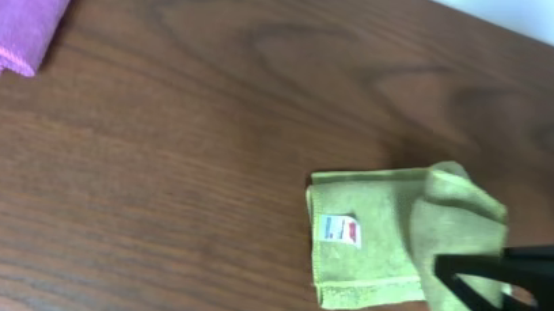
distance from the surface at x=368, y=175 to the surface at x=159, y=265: 193 millimeters.
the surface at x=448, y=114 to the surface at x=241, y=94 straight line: 206 millimeters.
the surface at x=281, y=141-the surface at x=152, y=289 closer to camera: The surface at x=152, y=289.
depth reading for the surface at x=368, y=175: 392 millimeters.
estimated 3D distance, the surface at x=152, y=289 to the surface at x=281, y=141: 157 millimeters.
